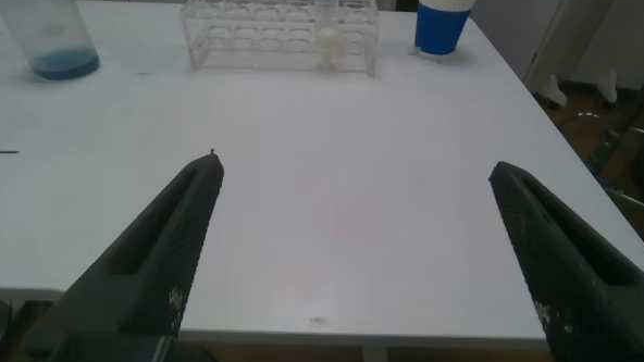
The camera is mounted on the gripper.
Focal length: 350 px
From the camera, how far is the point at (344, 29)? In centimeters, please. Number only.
45.0
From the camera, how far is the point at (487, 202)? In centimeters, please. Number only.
30.7
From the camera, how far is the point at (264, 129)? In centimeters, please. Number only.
37.5
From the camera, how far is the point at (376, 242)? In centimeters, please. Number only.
27.3
